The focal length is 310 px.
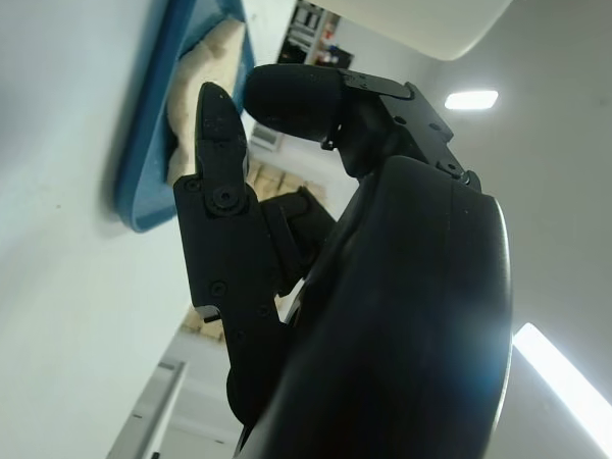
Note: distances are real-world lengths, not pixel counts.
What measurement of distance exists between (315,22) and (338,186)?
1947 mm

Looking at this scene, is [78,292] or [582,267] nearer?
[78,292]

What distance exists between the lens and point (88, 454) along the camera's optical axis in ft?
1.063

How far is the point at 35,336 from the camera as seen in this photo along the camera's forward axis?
0.486ft

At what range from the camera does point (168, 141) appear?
210 millimetres

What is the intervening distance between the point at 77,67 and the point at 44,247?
0.078 meters

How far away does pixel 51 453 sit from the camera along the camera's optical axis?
8.64 inches

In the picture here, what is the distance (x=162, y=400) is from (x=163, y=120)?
5.186 ft

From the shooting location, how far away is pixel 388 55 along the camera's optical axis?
13.866 feet

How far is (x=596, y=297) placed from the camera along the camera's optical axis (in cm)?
203.3

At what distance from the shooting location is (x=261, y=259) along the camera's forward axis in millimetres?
77

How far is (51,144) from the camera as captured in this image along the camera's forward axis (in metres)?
0.111

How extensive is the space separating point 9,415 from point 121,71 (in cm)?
18.3

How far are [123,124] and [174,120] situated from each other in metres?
0.043

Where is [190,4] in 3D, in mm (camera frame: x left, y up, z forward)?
(62, 120, 158)

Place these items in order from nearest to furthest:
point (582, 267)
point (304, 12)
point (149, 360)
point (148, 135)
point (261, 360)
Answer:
point (261, 360)
point (148, 135)
point (149, 360)
point (582, 267)
point (304, 12)

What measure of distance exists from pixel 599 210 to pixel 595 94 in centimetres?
101.7

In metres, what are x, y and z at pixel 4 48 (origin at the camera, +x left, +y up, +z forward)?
(0.086, 0.052, 0.079)

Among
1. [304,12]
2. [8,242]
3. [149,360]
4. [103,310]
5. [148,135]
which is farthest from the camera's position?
[304,12]

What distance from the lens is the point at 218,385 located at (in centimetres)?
348.5

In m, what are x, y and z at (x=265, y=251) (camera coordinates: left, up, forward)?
(0.010, -0.006, 0.078)

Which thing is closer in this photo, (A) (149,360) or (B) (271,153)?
(A) (149,360)

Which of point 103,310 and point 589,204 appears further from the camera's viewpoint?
point 589,204
